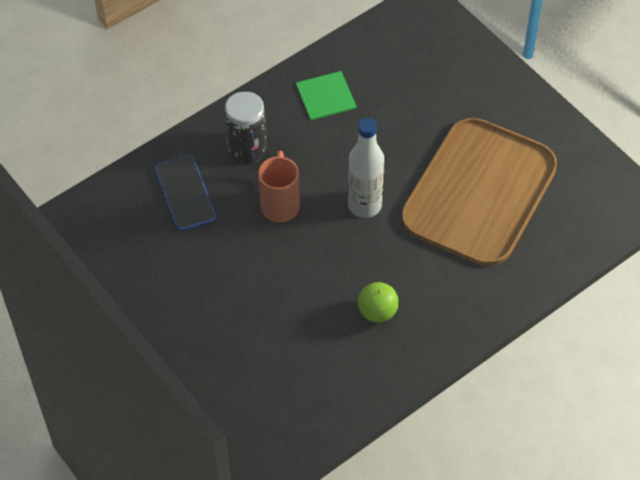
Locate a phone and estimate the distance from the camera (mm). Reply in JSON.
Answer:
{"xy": [185, 193], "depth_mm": 2791}

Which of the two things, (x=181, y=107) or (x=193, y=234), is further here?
(x=181, y=107)

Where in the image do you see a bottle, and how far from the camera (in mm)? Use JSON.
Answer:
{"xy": [365, 172], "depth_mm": 2655}

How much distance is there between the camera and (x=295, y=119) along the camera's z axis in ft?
9.488

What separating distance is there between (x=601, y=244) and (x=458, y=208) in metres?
0.259

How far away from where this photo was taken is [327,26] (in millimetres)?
4151

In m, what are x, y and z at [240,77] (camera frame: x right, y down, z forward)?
(-0.207, -0.424, 4.056)

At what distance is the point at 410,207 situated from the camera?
2.779 metres

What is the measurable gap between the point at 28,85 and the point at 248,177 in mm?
1406

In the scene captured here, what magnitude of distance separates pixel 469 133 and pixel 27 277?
84.9cm

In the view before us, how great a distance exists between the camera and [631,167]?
9.281 ft

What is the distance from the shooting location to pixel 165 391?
2.202 m

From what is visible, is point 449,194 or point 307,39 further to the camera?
point 307,39

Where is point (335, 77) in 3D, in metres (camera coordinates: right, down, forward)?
(0.029, -0.307, 2.941)

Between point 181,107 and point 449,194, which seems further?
point 181,107

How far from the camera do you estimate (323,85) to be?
115.37 inches

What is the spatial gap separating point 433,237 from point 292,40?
150.2cm

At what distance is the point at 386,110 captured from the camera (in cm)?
290.3

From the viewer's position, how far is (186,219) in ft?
9.055
